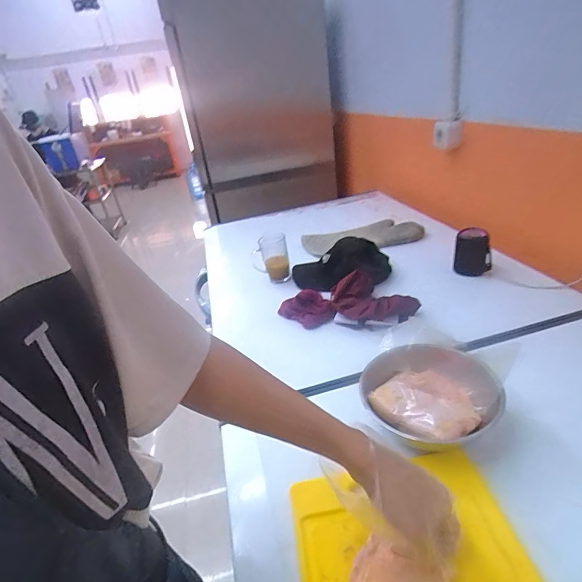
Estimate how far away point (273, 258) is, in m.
1.028
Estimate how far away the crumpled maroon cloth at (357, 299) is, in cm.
87.1
